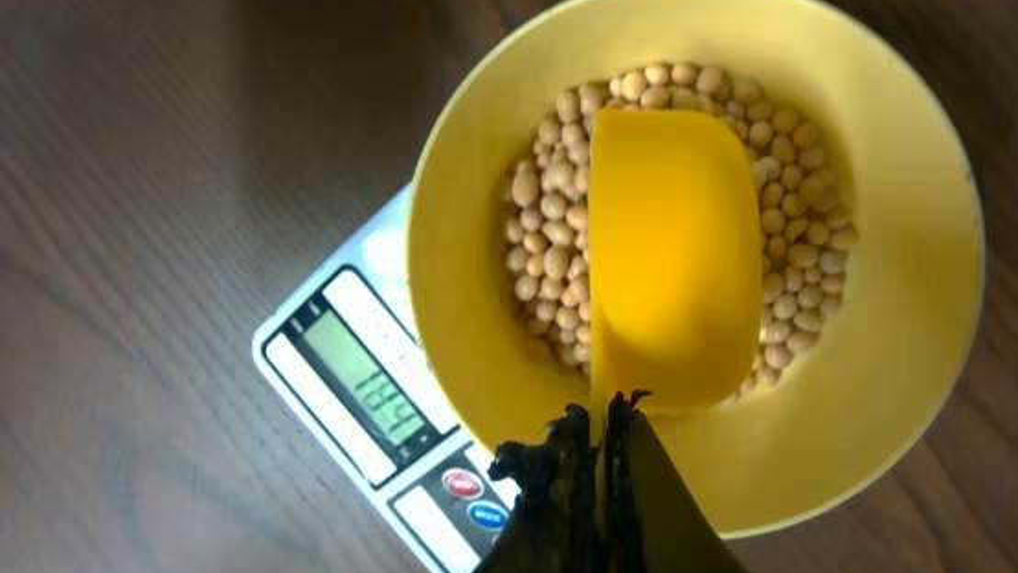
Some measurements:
Suppose the image is mirrored across its vertical midline. Is the scale at (x=340, y=360) then left or right of centre?
=> Right
Suppose a half-photo thumbnail must include the part of the pale yellow bowl at (x=778, y=454). Which half, right or left, should it show?
=> Right
